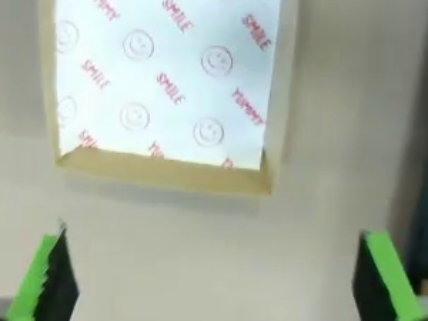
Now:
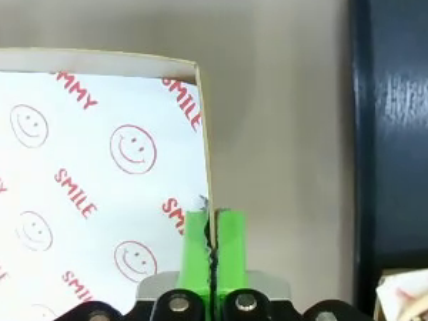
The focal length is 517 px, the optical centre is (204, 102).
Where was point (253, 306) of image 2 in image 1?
on the gripper
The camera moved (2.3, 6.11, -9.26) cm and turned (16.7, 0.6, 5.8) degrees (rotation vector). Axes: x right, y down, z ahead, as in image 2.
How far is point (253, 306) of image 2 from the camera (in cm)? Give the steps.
Match in image 1: it moves with the camera, so can't triangulate
Estimated depth ≈ 10.0 cm
